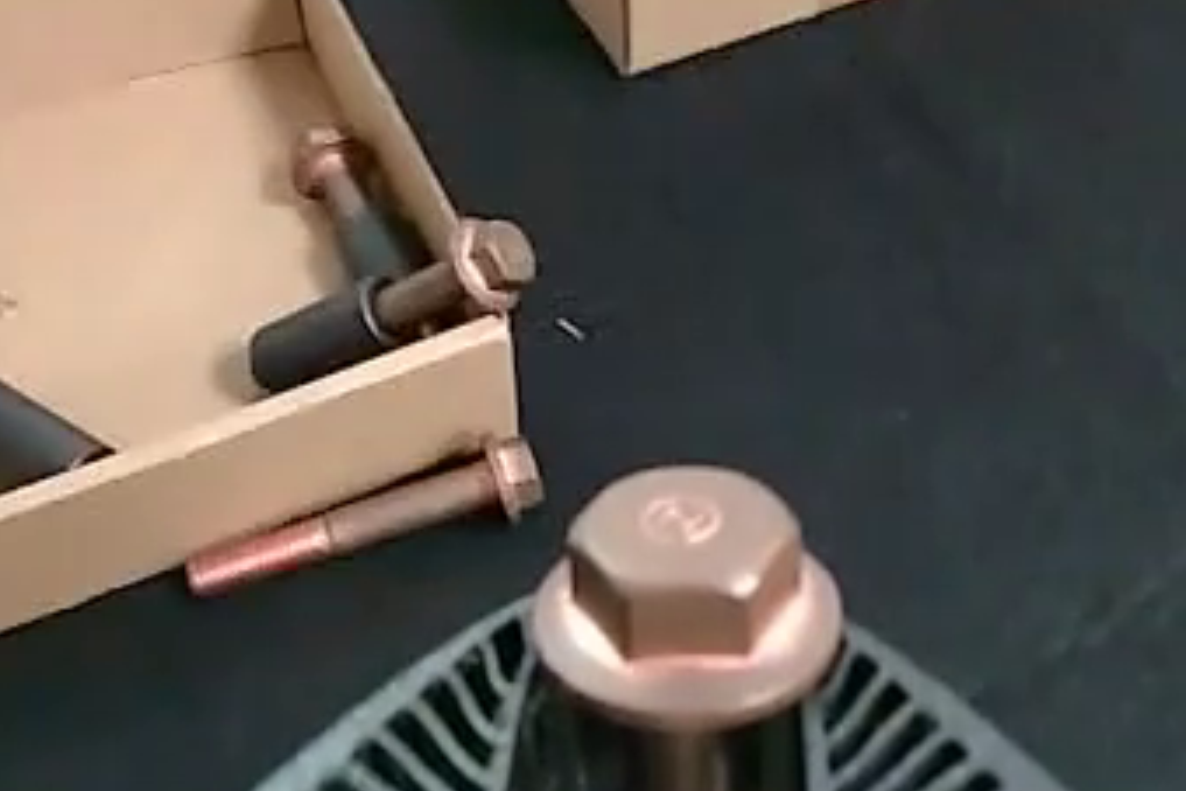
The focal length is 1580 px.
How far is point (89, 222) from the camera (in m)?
0.383
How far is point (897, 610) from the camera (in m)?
0.343
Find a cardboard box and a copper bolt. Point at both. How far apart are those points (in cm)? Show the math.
Cardboard box: at (19, 159), depth ≈ 39.3 cm
Copper bolt: at (502, 474), depth ≈ 33.8 cm
Gap in the image plane ≈ 15.0 cm
Depth gap = 39.3 − 33.8 = 5.5 cm
Total distance = √(gap in the image plane² + depth gap²) = √(15.0² + 5.5²) = 16.0 cm
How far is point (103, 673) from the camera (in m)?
0.320
